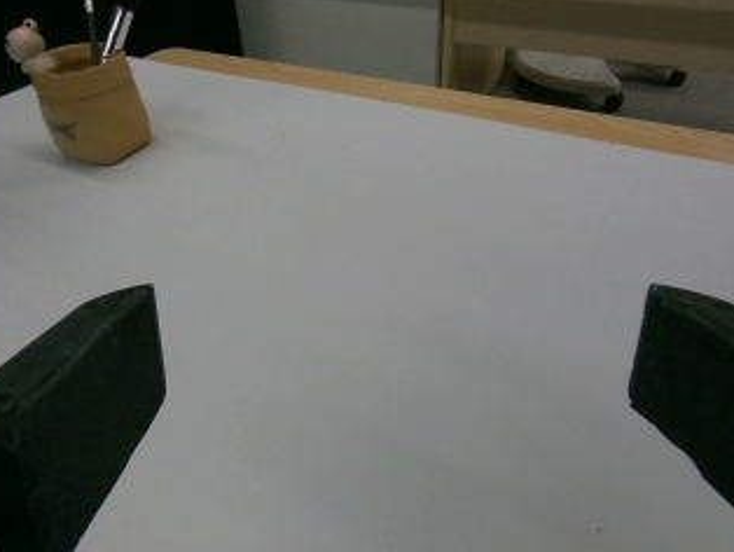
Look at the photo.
Prompt: Please tell me the depth of the small tan sack-shaped holder as seen from the camera.
Response: 0.394 m.

Prompt: What does the small tan sack-shaped holder measure across?
Response: 0.077 m.

